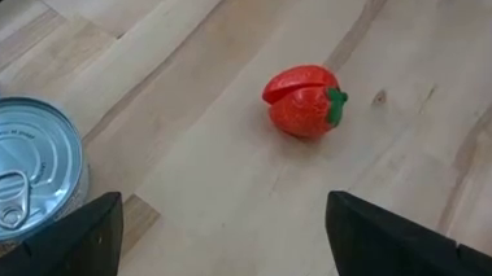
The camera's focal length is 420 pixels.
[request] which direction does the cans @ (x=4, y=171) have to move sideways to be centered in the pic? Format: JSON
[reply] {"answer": "right"}
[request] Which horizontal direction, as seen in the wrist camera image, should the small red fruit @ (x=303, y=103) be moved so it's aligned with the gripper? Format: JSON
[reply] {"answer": "left"}
